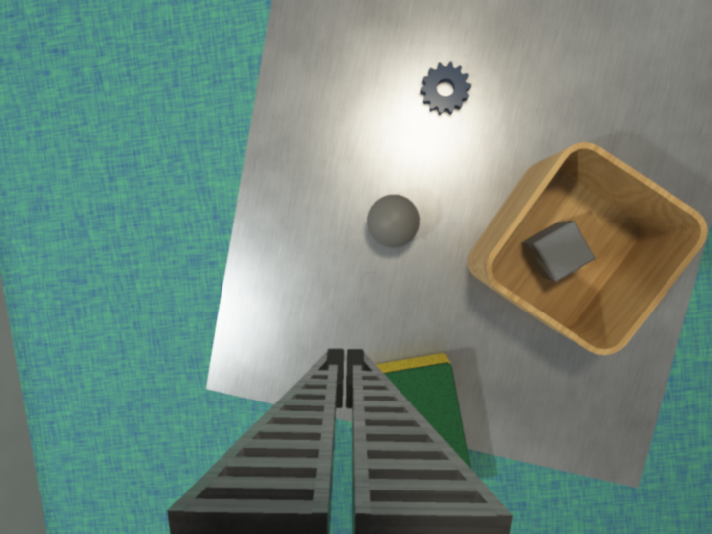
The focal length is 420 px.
Camera distance of the ball at (394, 221)? Measure in inches.
=> 12 inches
From where this photo was taken, how far away is the gear at (450, 78)? Measure in inches.
=> 12 inches
What is the depth value of the block at (559, 250)? Measure in inches.
=> 11 inches
Need depth of the bin at (615, 228) from the camera. Measure in inches.
=> 12 inches
Find the depth of the spot at pixel (36, 21). Measure in inches.
=> 14 inches
